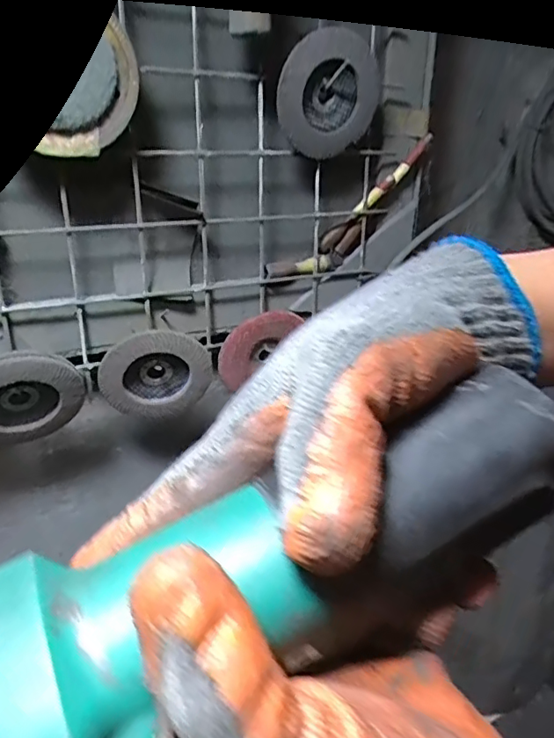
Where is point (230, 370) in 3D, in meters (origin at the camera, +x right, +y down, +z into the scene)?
(-0.041, 0.001, 0.496)

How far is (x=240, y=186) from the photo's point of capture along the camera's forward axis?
0.479 metres

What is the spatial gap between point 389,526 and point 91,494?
446 mm

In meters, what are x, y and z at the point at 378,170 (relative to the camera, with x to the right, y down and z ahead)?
(0.096, -0.188, 0.525)

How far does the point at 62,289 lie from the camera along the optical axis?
0.428m

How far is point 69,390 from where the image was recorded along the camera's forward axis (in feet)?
1.414

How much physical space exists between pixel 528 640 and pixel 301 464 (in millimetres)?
1248

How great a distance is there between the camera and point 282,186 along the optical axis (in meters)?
0.492

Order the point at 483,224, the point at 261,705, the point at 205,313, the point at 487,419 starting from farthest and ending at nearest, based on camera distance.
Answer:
the point at 483,224 > the point at 205,313 > the point at 487,419 > the point at 261,705

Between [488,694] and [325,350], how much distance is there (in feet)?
4.347

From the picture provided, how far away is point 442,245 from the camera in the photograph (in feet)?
0.742

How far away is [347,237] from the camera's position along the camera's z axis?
0.520m

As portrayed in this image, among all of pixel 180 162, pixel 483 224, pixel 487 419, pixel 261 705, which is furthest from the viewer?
pixel 483 224

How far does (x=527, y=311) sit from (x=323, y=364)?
103 millimetres

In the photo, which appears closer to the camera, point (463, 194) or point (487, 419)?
point (487, 419)

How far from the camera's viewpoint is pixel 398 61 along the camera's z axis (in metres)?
0.497

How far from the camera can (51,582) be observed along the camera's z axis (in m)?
0.153

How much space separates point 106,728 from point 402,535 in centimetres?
9.0

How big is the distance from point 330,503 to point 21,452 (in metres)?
0.428

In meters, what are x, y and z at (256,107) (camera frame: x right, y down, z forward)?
(-0.017, -0.210, 0.444)

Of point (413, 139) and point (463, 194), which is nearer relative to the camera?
point (413, 139)

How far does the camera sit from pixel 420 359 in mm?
171
